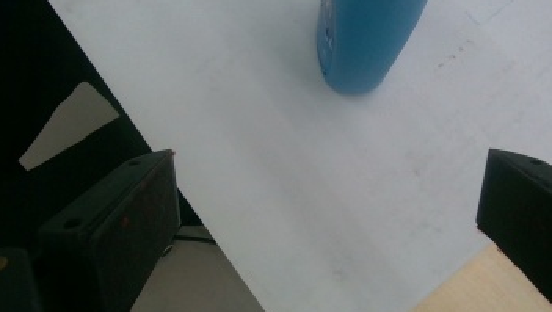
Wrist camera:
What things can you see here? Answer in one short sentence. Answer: I can see a blue rounded object on a white surface, two dark gripper fingers, a dark area on the left and a light wooden-looking patch in the lower right.
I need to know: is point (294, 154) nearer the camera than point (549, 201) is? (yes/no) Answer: No.
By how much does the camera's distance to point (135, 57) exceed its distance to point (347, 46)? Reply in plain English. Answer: Along the depth axis, point (135, 57) lies beyond point (347, 46) by 10.4 cm.
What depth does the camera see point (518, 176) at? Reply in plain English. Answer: Point (518, 176) has a depth from the camera of 7.9 cm.
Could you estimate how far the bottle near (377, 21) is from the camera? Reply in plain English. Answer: Along the camera's viewing axis, the bottle near (377, 21) is 19.2 cm out.
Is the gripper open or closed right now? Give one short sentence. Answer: The gripper is open, with its two fingers wide apart.
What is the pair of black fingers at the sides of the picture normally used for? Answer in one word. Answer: Gripping
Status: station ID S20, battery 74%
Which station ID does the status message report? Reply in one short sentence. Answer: The station ID is S20.
